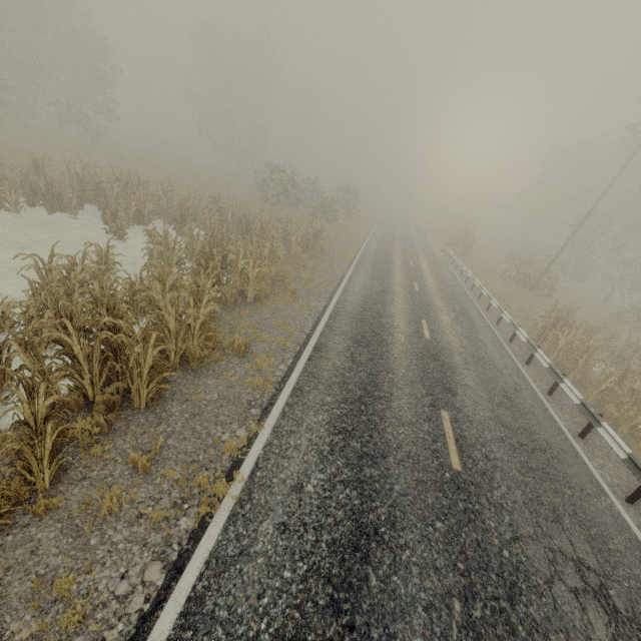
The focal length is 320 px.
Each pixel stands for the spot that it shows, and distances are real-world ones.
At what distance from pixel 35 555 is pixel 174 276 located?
24.4 feet

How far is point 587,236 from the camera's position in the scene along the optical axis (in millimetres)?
28688

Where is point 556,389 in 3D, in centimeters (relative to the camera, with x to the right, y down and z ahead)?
(829, 241, 1127)

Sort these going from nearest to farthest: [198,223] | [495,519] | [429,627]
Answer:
[429,627] → [495,519] → [198,223]

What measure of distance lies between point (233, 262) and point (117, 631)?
8.94 m

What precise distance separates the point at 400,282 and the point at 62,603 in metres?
16.3

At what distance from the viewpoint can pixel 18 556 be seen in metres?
3.53

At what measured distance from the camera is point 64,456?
4621 mm

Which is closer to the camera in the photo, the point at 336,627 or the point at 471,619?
the point at 336,627

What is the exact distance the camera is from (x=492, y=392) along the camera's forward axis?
924 cm

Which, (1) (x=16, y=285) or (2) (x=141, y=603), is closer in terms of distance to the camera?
(2) (x=141, y=603)

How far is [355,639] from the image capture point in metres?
3.47

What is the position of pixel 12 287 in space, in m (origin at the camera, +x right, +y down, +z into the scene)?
(-8.84, -0.93, 9.20)

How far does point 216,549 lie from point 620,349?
18621 mm

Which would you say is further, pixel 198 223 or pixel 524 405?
pixel 198 223

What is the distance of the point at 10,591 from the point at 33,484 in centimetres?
126

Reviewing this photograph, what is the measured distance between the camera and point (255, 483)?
4859 mm

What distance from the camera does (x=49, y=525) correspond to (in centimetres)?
385

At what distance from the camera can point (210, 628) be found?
3.29m

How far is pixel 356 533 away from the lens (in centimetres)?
451

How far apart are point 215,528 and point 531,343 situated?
12.4 metres

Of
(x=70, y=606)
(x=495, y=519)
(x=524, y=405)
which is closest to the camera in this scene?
(x=70, y=606)

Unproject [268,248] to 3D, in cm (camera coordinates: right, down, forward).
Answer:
(-192, -266, 1192)
